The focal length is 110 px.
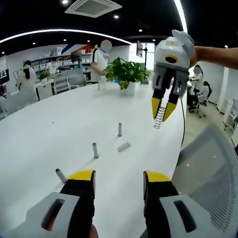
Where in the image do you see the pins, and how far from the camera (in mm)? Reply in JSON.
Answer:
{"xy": [96, 149], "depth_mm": 294}

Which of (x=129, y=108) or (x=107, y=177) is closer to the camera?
(x=107, y=177)

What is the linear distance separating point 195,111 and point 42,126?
3.625m

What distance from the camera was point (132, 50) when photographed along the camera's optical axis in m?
5.225

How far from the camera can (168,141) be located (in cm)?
38.3

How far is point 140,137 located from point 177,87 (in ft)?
0.857

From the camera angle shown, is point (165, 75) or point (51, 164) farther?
point (51, 164)

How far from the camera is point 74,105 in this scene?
69.7 cm

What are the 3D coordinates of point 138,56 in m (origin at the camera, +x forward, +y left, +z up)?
(1.897, -0.401, 1.324)

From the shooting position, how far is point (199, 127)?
1896 mm

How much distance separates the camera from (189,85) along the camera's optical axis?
96.89 inches

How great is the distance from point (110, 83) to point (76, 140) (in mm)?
1248

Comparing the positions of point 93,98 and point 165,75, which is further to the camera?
point 93,98

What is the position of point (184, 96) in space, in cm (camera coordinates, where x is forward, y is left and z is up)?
(108.5, -80.2, 28.6)

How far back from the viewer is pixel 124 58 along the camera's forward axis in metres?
5.616

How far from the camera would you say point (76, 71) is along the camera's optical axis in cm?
223.7

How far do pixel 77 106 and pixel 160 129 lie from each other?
54.2 centimetres

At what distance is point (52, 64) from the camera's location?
3.213 meters
